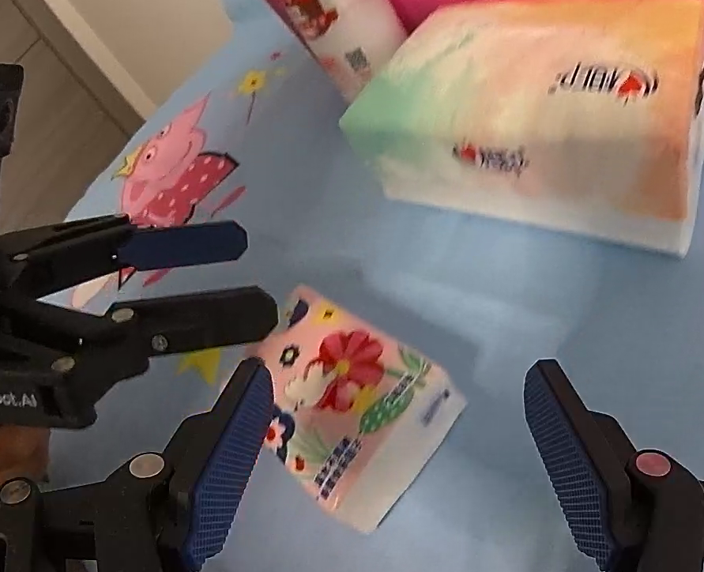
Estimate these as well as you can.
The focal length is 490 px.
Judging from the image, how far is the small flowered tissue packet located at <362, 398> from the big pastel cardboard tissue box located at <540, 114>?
Estimated: 96 millimetres.
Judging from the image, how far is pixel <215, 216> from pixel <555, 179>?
Estimated: 221 millimetres.
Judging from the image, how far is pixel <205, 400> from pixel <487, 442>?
Estimated: 132 millimetres.
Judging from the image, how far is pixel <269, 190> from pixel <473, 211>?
Estimated: 142 millimetres.
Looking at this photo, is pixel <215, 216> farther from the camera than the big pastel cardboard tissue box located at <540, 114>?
Yes.
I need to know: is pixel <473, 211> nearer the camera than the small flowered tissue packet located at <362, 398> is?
No.
